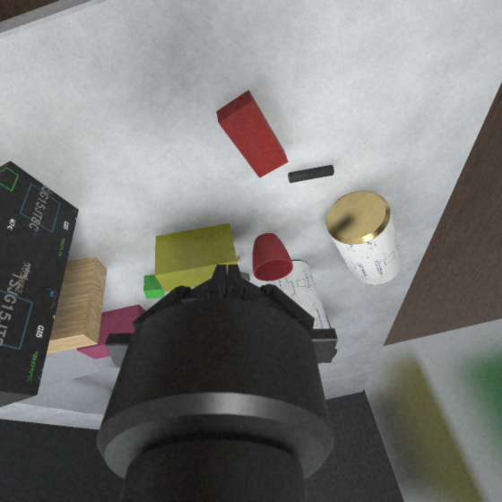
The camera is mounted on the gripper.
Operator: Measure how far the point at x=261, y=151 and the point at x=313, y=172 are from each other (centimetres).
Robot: 6.5cm
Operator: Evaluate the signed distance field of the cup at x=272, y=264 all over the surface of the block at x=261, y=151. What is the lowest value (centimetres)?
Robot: 9.6cm
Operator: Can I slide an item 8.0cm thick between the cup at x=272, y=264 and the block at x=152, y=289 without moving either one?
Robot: Yes
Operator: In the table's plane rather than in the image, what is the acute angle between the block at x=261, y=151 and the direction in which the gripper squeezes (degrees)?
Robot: 60 deg
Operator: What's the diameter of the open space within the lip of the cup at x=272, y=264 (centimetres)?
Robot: 4.5cm
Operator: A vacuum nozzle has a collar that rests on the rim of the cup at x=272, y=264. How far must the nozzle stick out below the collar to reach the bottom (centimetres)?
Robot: 4.2cm
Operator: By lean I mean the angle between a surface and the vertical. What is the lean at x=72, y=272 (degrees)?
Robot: 0 deg
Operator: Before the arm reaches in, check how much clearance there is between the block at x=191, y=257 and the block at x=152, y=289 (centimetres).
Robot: 4.3cm
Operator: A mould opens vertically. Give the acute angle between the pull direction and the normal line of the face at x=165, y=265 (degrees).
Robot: 90 deg
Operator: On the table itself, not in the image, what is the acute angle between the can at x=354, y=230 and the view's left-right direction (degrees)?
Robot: 61 deg
